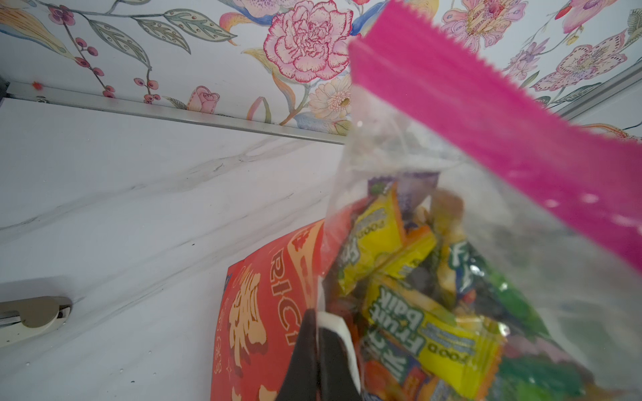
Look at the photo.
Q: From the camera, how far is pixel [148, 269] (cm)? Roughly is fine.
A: 29cm
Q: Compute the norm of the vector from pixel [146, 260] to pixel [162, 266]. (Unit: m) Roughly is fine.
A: 0.02m
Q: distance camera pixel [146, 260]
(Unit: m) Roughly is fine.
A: 0.29m
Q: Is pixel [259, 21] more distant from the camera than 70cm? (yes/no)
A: No
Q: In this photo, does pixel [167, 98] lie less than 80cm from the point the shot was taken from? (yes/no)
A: Yes
